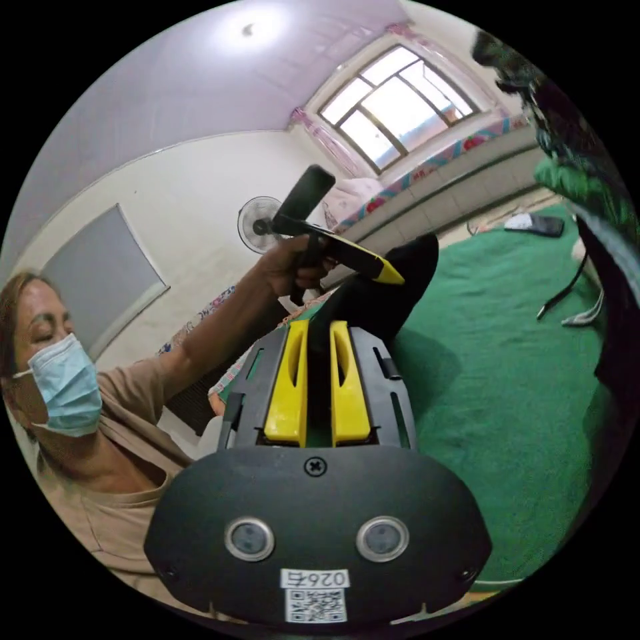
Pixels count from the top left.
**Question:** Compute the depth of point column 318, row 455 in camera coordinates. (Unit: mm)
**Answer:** ~47 millimeters

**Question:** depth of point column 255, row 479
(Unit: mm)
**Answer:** ~40 millimeters

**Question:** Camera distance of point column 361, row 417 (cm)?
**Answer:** ~6 centimeters

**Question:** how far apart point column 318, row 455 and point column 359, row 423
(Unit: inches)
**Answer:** ~1 inch

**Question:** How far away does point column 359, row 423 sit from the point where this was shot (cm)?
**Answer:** ~6 centimeters

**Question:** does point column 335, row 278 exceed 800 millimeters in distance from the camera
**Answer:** yes

